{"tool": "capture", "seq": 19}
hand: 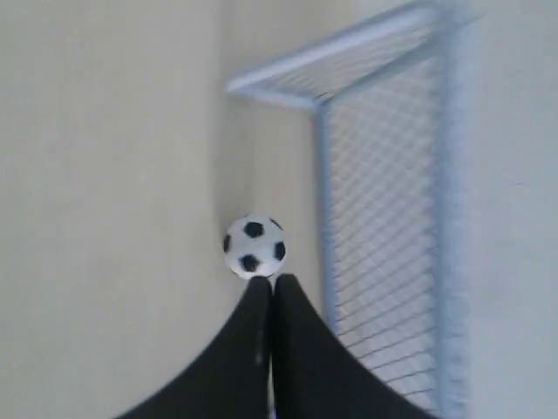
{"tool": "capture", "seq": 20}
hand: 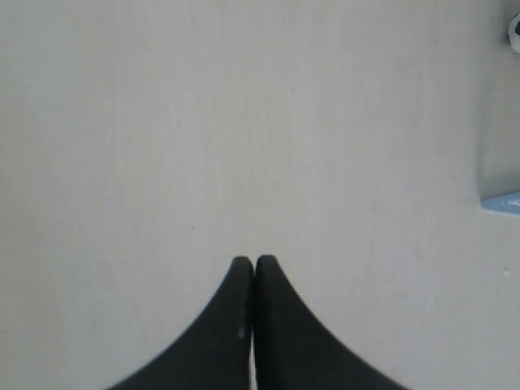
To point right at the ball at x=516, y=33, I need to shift 199 millimeters right and 68 millimeters up.
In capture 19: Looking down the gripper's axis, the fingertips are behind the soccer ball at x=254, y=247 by 80 millimeters.
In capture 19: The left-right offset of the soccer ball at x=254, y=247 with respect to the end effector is 10 millimeters left.
